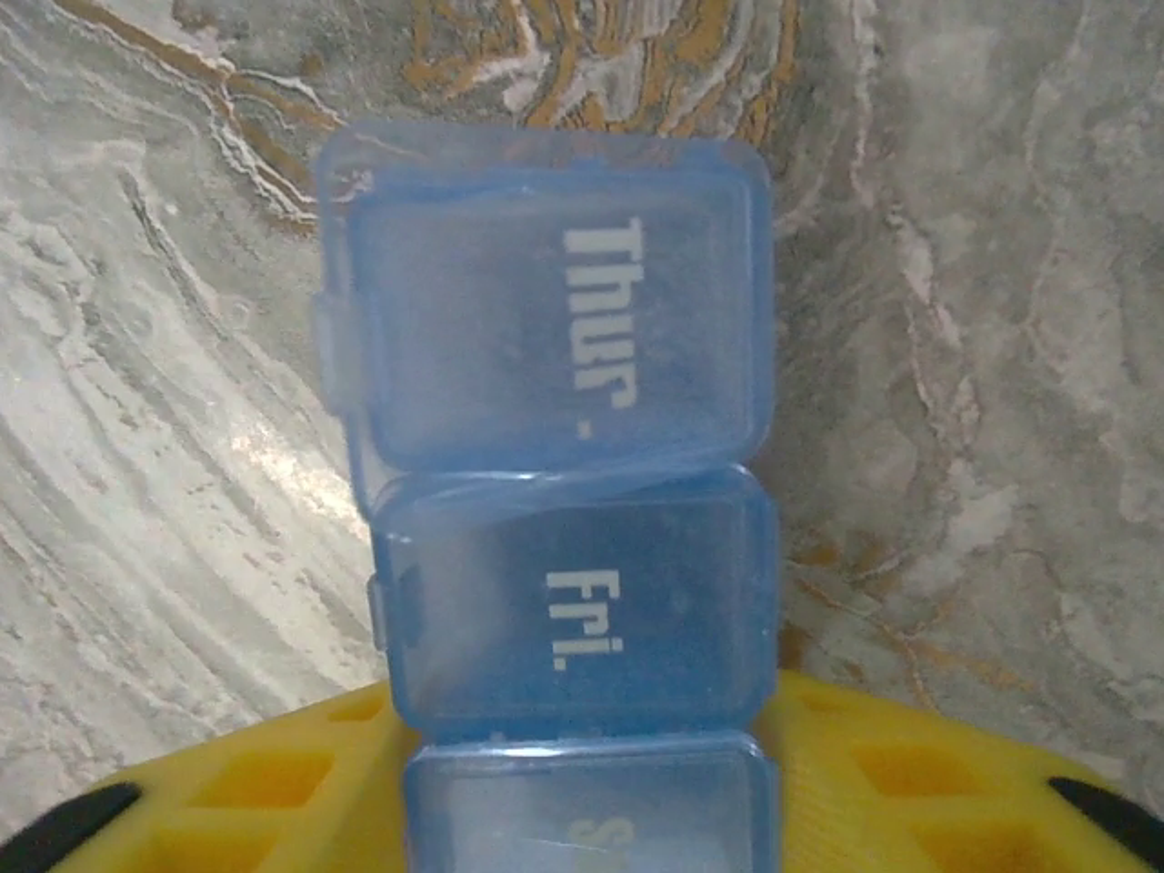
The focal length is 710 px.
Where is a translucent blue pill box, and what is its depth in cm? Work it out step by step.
Location: (664, 804)
Edge pixels: (408, 802), (775, 802)
Span in the image = 775 - 408 = 367 px
Actual span ~ 3.9 cm
Distance = focal length * actual span / span in the image = 710 * 3.9 / 367 = 7.5 cm
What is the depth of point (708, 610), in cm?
7.1
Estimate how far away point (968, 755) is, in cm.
6.9
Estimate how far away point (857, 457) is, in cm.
8.7
